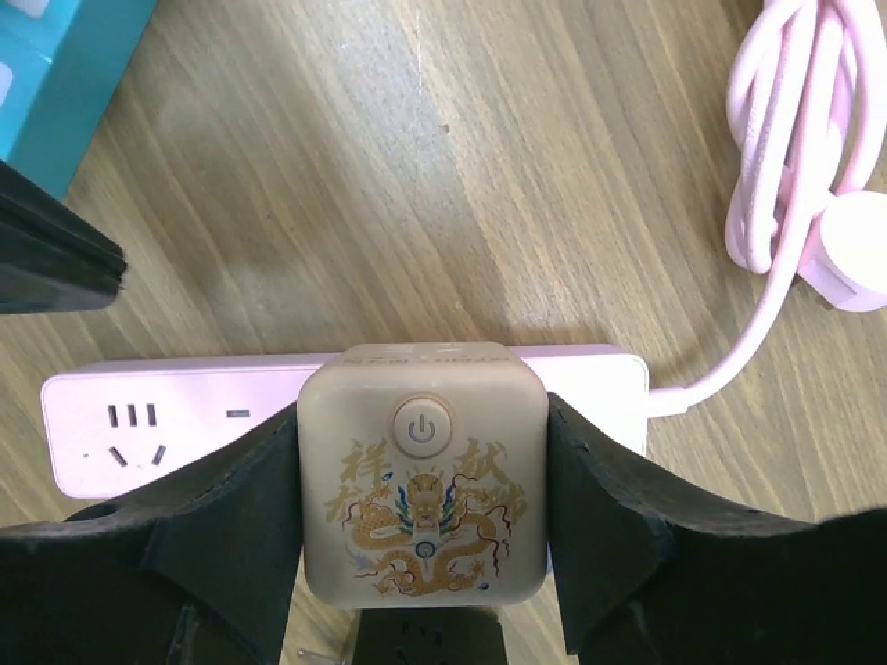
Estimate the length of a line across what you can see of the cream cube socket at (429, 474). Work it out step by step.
Physical size ≈ 5.3 cm
Edge pixels: (301, 477), (545, 472)
Apparent size = √((545 - 301)² + (477 - 472)²) = 244 px
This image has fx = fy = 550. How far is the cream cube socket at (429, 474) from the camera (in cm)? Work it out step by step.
Depth = focal length · physical size / apparent size = 550 · 5.3 / 244 = 11.9 cm
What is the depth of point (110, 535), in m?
0.061
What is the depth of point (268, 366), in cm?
18.1
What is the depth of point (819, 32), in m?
0.163
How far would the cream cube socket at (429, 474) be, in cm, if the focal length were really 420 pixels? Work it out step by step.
Depth = focal length · physical size / apparent size = 420 · 5.3 / 244 = 9.1 cm
